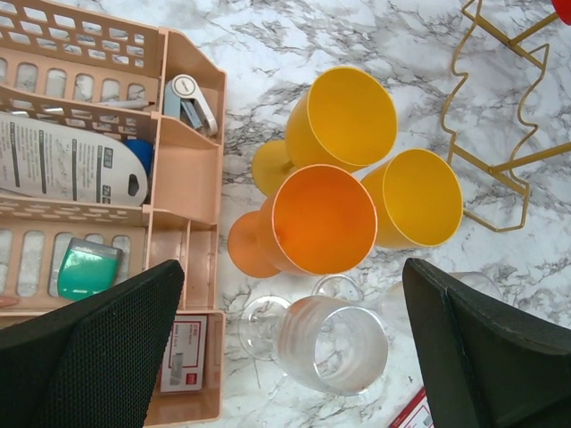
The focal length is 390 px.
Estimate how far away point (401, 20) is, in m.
0.579
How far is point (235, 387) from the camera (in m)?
0.392
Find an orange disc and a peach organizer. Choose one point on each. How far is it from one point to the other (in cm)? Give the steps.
Orange disc: at (247, 256), depth ≈ 41.8 cm
Peach organizer: at (37, 39), depth ≈ 34.9 cm
Difference across the image ≈ 27.3 cm
Depth difference = 41.8 - 34.9 = 6.9 cm
Straight-line distance = sqrt(difference across the image^2 + depth difference^2) = sqrt(27.3^2 + 6.9^2) = 28.2 cm
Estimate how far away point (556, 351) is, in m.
0.061
